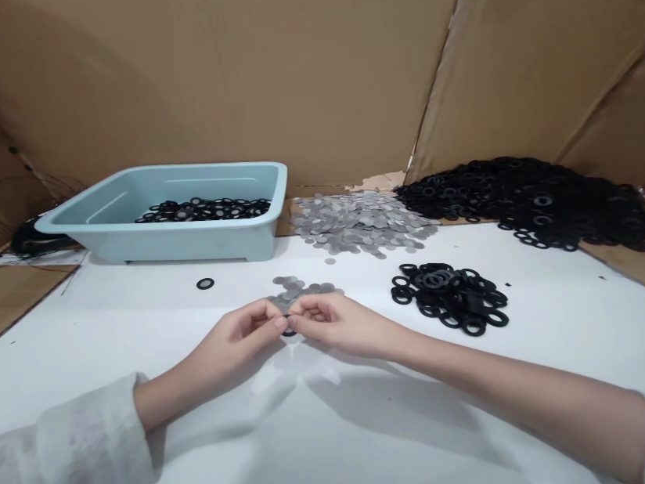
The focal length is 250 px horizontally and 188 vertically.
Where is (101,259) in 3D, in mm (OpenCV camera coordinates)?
(-355, 38, 378)

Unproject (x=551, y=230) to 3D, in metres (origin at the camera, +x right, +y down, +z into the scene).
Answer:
(0.384, -0.030, 0.460)

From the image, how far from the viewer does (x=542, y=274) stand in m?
0.39

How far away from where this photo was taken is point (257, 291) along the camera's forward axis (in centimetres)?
34.4

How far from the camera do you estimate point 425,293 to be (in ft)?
1.12

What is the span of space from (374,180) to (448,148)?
0.565ft

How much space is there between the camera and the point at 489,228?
48.0 cm

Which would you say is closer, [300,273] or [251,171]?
[300,273]

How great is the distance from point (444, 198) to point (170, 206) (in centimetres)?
56.4

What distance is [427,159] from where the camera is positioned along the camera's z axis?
544 millimetres

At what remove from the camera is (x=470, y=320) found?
1.008ft

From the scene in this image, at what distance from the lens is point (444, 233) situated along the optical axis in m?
0.47

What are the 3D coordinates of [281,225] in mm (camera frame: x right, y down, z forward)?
(-81, -42, 476)

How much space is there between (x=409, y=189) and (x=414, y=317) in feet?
1.17

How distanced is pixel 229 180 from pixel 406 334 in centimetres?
44.2

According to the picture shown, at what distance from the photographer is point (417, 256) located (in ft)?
1.36

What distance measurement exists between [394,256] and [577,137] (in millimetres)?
534

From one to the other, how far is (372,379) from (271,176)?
1.405 feet

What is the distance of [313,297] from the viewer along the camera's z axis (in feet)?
0.84

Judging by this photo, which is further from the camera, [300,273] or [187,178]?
[187,178]

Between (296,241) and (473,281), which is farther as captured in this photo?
(296,241)
